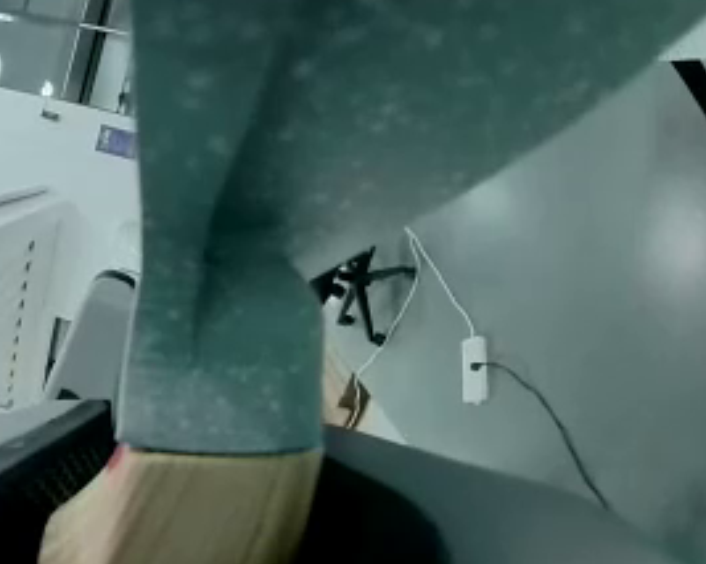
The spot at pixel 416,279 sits 6.7 feet from the camera.
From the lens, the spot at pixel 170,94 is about 0.3 feet away.
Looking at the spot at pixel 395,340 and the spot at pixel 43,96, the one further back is the spot at pixel 43,96.
